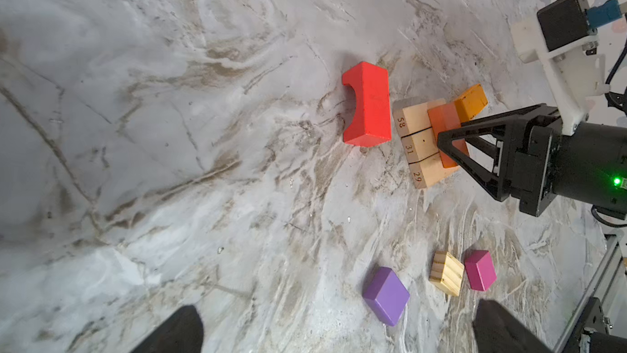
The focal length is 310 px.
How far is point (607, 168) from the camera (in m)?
0.213
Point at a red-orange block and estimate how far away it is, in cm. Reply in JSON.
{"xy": [443, 114], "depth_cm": 31.1}
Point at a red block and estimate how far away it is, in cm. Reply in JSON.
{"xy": [367, 131], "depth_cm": 24.6}
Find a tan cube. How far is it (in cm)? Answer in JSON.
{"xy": [446, 271], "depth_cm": 29.4}
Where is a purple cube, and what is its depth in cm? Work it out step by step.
Location: (386, 294)
Edge pixels: (371, 308), (402, 284)
Span in pixels = sqrt((402 - 371)**2 + (308 - 284)**2) = 39 px
Actual span ~ 3.2 cm
Distance from the camera = focal length * actual span / span in pixels = 310 * 3.2 / 39 = 25.4 cm
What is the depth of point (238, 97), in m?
0.218
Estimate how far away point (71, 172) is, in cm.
15.9
